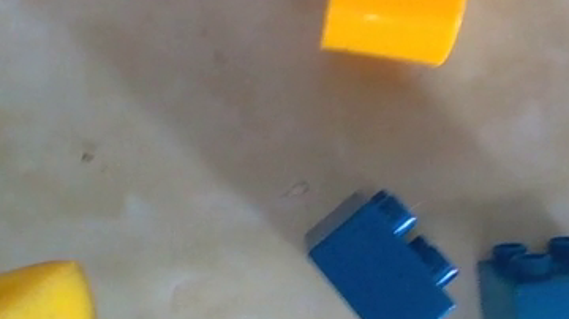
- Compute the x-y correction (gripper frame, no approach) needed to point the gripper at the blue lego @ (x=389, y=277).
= 0.5cm to the right / 3.4cm down
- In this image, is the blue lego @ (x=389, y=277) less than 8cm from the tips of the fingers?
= yes
